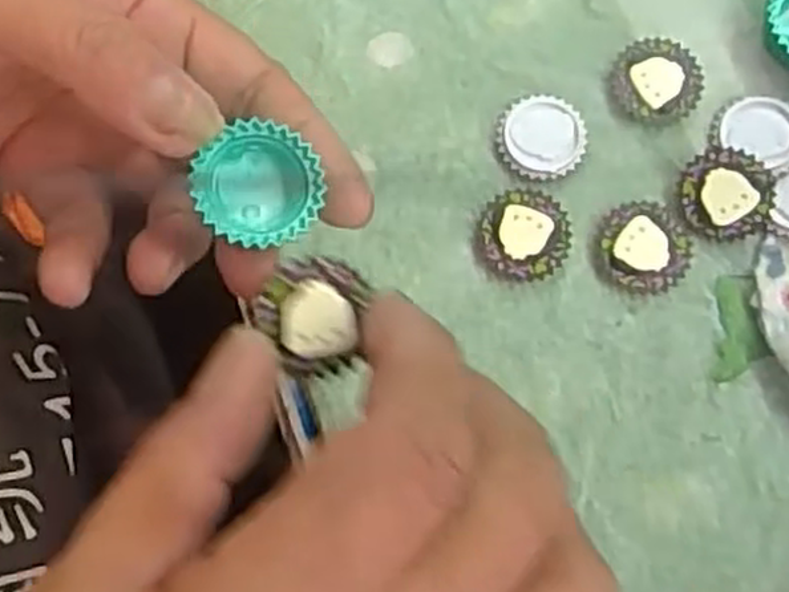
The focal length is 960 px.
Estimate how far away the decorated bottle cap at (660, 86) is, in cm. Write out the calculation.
Edge pixels: (606, 80), (703, 80)
Physical span ≈ 3.1 cm
Apparent span = 703 - 606 = 97 px
Distance = focal length * physical span / apparent span = 960 * 3.1 / 97 = 30.7 cm
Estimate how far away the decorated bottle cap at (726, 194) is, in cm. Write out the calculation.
Edge pixels: (677, 194), (773, 194)
Physical span ≈ 3.0 cm
Apparent span = 773 - 677 = 96 px
Distance = focal length * physical span / apparent span = 960 * 3.0 / 96 = 30.0 cm
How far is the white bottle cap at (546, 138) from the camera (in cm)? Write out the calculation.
Edge pixels: (494, 138), (587, 138)
Physical span ≈ 3.0 cm
Apparent span = 587 - 494 = 93 px
Distance = focal length * physical span / apparent span = 960 * 3.0 / 93 = 31.0 cm
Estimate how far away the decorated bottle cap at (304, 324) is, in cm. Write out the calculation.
Edge pixels: (250, 308), (366, 308)
Physical span ≈ 2.7 cm
Apparent span = 366 - 250 = 116 px
Distance = focal length * physical span / apparent span = 960 * 2.7 / 116 = 22.3 cm
